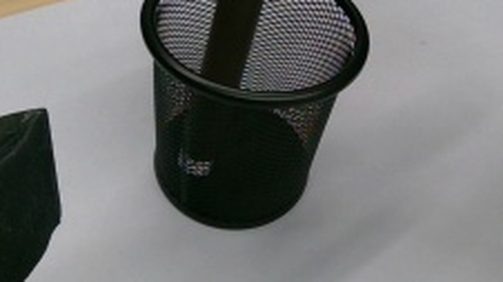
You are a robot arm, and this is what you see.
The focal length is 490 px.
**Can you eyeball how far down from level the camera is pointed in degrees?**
51

